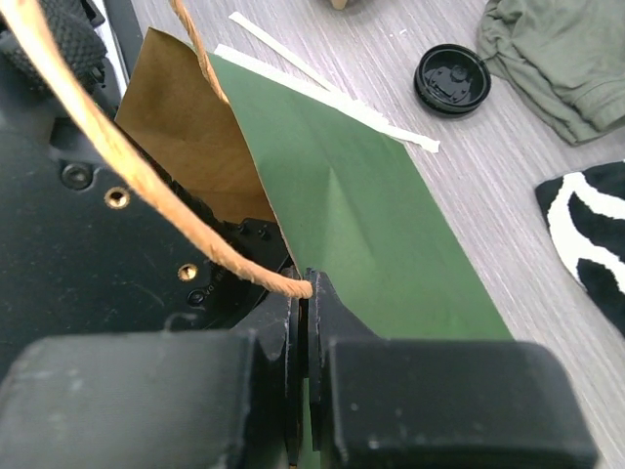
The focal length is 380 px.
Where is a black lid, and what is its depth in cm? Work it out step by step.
Position in the image: (452, 77)
Opposite edges: (421, 59), (482, 101)
Span in pixels = sqrt((482 - 421)^2 + (101 - 59)^2) = 74 px
True span ≈ 8.9 cm
Distance from the camera = focal length * true span / span in pixels = 380 * 8.9 / 74 = 45.7 cm
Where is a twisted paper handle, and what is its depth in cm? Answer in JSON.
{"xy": [148, 190], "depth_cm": 8.0}
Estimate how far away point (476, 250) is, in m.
0.42
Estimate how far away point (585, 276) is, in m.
0.40
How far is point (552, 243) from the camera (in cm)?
42.0
